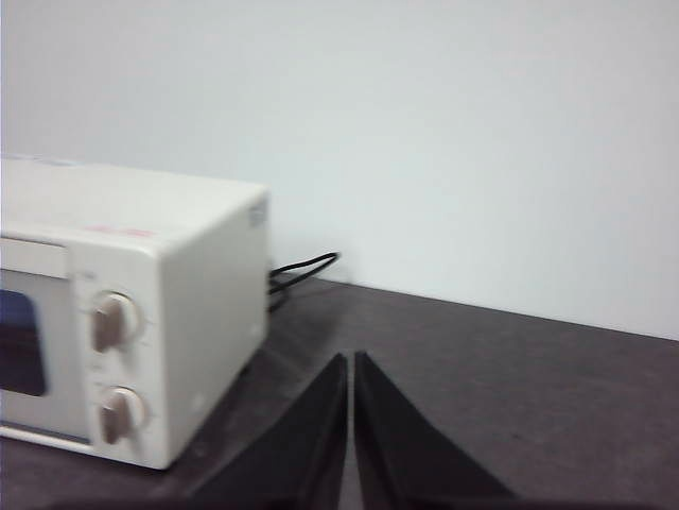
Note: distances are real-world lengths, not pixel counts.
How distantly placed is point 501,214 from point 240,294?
1.308ft

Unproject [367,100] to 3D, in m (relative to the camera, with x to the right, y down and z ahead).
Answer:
(0.027, -0.213, 0.666)

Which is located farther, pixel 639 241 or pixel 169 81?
pixel 169 81

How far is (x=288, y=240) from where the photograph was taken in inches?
30.28

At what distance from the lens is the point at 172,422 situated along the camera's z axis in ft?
1.192

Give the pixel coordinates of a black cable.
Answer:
[302, 269]

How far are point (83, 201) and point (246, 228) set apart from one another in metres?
0.132

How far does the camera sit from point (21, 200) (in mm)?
371

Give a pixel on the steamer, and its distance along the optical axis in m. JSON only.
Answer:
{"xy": [128, 320], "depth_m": 0.322}

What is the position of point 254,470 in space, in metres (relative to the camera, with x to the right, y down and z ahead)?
(-0.014, 0.033, 0.072)

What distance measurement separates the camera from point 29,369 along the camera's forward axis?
1.180ft

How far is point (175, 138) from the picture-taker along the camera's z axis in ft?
2.476

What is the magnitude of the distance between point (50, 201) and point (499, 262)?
0.559m

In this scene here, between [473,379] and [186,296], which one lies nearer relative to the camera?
[186,296]

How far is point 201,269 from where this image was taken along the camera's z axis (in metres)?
0.366

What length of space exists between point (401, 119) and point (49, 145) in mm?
600

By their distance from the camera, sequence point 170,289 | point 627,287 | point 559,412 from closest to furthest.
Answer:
1. point 170,289
2. point 559,412
3. point 627,287

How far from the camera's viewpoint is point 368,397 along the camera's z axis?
0.096 meters

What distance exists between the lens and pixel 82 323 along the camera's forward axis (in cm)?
33.0
